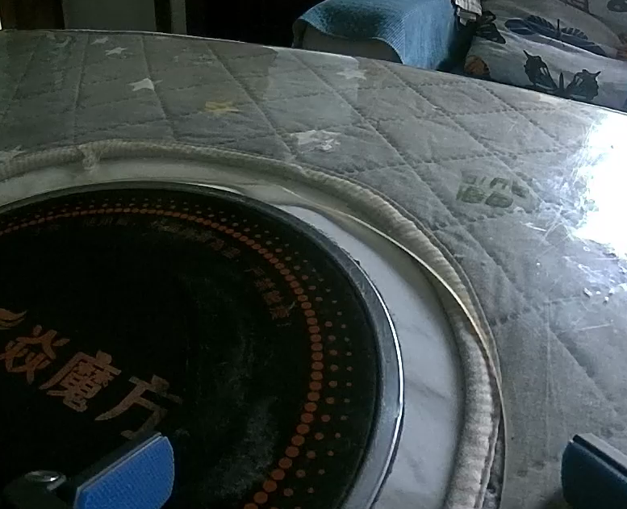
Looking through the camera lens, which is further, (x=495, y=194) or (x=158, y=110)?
(x=158, y=110)

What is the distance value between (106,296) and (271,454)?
0.098m

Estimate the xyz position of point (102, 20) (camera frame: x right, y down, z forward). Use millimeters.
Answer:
(-990, -1091, 2529)

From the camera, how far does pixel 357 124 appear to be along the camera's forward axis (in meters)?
0.343

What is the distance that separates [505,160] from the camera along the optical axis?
30.8 centimetres

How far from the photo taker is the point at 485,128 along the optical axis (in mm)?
344

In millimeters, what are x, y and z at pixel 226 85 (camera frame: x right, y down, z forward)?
(-61, -117, 403)

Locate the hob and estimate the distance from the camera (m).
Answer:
(85,385), 0.183 m

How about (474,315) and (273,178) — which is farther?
(273,178)

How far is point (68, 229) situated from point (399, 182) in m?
0.156

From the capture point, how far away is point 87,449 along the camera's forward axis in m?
0.162

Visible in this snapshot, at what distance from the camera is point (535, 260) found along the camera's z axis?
0.231m

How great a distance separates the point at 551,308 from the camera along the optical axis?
0.678 ft

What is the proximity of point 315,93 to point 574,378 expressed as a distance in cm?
26.9

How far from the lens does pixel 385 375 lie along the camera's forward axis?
188mm

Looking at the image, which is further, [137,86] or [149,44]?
[149,44]

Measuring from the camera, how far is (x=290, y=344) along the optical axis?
20.0cm

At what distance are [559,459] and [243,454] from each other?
0.090 metres
